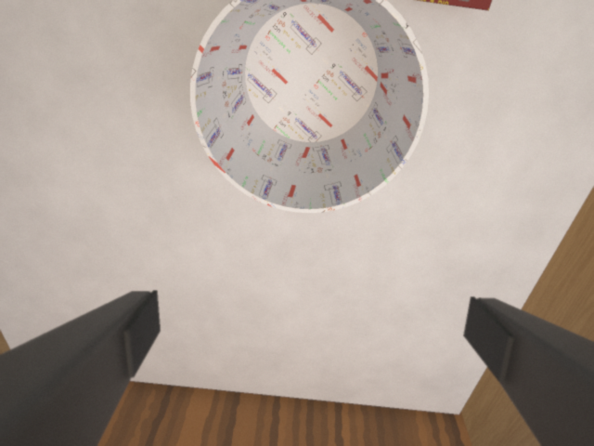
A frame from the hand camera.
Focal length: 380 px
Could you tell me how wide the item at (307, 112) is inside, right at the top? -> approx. 15.3 centimetres
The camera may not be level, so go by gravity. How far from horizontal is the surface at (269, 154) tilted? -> approx. 78 deg
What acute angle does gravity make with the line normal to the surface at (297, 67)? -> approx. 0 deg
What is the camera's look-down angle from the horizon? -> approx. 56 deg
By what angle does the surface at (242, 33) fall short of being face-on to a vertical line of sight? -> approx. 78 deg
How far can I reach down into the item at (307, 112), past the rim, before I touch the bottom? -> approx. 9.7 centimetres
